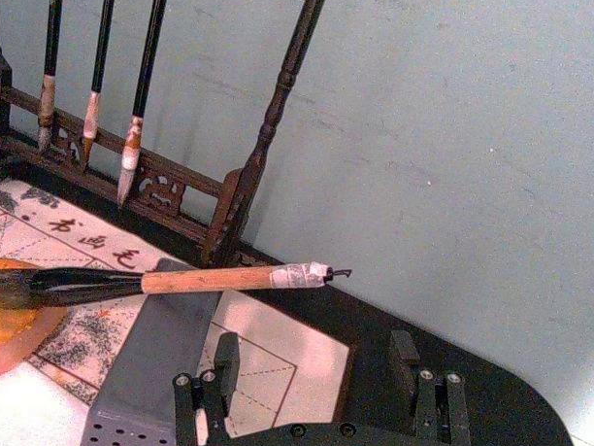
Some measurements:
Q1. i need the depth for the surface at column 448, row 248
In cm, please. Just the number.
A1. 40.2

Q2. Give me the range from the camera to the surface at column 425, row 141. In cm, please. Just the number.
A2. 37.0

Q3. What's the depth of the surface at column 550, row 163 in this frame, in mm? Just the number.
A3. 348

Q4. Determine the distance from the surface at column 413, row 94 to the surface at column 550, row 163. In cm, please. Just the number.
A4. 14.0

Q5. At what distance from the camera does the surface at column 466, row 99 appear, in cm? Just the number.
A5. 34.8

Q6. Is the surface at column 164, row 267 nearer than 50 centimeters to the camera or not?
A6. yes

